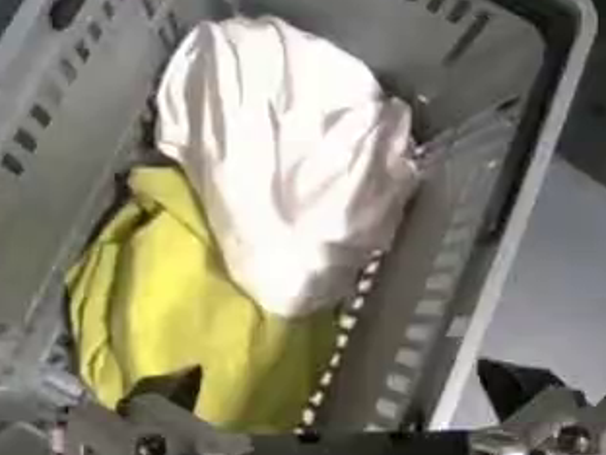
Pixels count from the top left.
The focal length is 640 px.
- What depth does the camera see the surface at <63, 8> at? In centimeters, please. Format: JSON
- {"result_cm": 38.8}
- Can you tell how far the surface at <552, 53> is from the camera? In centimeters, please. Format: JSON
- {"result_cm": 40.9}
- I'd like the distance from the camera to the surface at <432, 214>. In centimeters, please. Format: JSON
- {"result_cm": 47.5}
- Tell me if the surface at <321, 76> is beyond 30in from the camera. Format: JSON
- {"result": false}
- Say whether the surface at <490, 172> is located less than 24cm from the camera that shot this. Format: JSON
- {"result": false}
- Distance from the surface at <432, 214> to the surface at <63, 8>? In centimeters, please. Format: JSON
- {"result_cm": 28.3}
